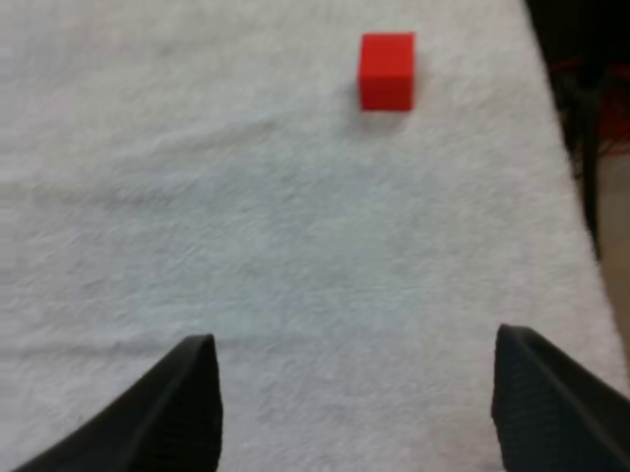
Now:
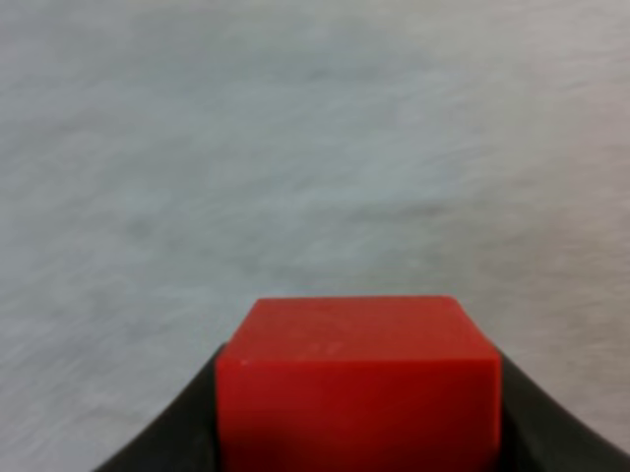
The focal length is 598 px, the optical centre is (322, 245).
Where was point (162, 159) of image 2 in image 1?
[34, 138]
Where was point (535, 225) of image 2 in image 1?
[354, 121]
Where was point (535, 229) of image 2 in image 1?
[354, 124]
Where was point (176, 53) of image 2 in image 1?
[45, 63]
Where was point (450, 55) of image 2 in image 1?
[266, 22]
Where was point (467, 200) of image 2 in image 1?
[295, 115]
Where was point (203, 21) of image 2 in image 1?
[66, 38]
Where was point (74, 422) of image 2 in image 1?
out of view
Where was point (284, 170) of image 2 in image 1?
[139, 125]
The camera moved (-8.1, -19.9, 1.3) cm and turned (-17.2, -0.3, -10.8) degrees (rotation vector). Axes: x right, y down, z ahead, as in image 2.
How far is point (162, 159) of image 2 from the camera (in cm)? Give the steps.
Match in image 1: (34, 138)
Lens distortion: small
Without the rotation = (34, 138) rotated by (17.2, 0.3, 10.8) degrees = (49, -124)
Shift in y = -124 − 159 = -283 px
Pixels from centre = -124 − 245 = -369 px
Depth = (focal length × move down − pixels from centre × move ahead) ÷ shift = (598 × (-19.9) − (-369) × 1.3) ÷ (-283) = (-11900.2 − (-479.7)) ÷ (-283) = -11420.5 ÷ (-283) = 40.4 cm
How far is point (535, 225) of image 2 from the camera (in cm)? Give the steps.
Match in image 1: (354, 121)
Lens distortion: small
Without the rotation = (354, 121) rotated by (17.2, 0.3, 10.8) degrees = (405, -74)
Shift in y = -74 − 225 = -299 px
Pixels from centre = -74 − 245 = -319 px
Depth = (focal length × move down − pixels from centre × move ahead) ÷ shift = (598 × (-19.9) − (-319) × 1.3) ÷ (-299) = (-11900.2 − (-414.7)) ÷ (-299) = -11485.5 ÷ (-299) = 38.4 cm
